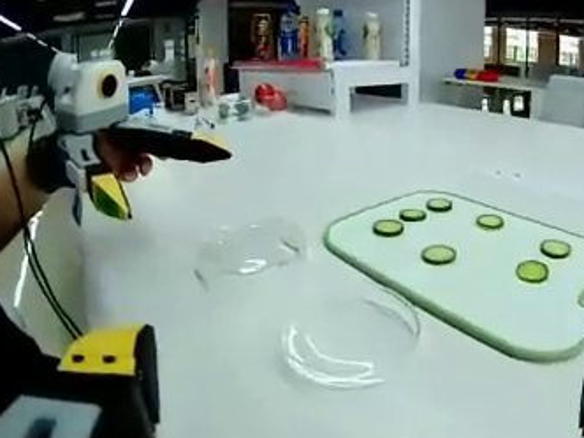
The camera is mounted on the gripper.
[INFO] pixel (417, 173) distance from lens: 57 cm.
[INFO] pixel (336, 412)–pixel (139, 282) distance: 23 cm.
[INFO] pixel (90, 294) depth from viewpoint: 32 cm.
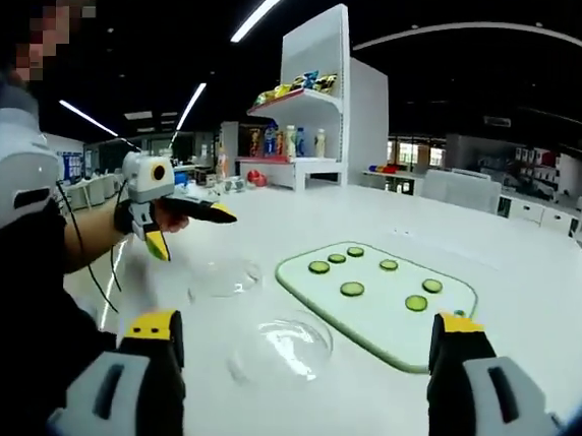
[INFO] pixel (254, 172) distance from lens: 115 cm.
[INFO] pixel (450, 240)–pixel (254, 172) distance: 99 cm.
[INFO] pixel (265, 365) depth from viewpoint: 17 cm.
